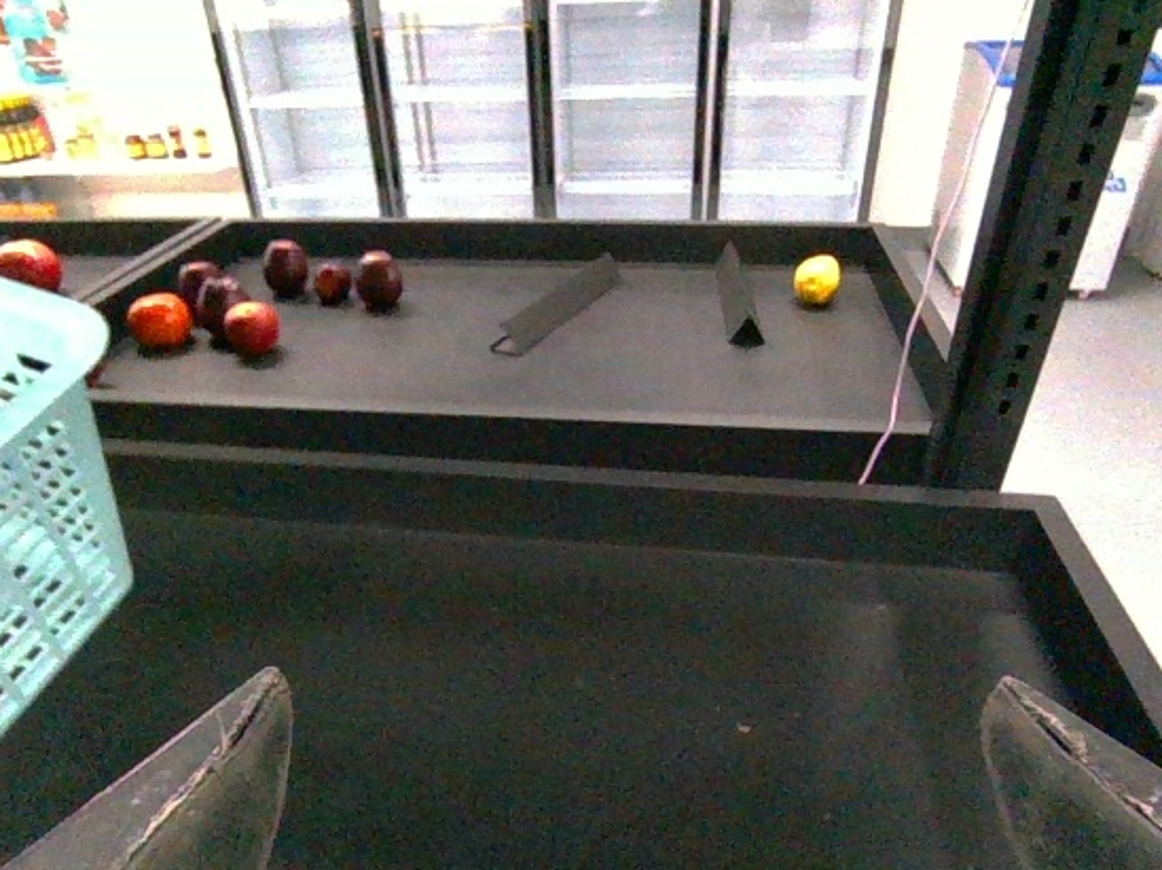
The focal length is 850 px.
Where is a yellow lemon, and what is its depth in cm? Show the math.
Pixel: (813, 278)
Opposite edges: (816, 255), (816, 307)
Span in the image = 307 − 255 = 52 px
Real span ≈ 8.2 cm
Distance from the camera = focal length × real span ÷ span in the image = 850 × 8.2 ÷ 52 = 134.0 cm
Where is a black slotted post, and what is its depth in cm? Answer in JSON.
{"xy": [1021, 229], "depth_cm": 65.1}
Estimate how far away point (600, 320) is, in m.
1.28
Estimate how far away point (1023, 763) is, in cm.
9.2
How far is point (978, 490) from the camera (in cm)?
76.3
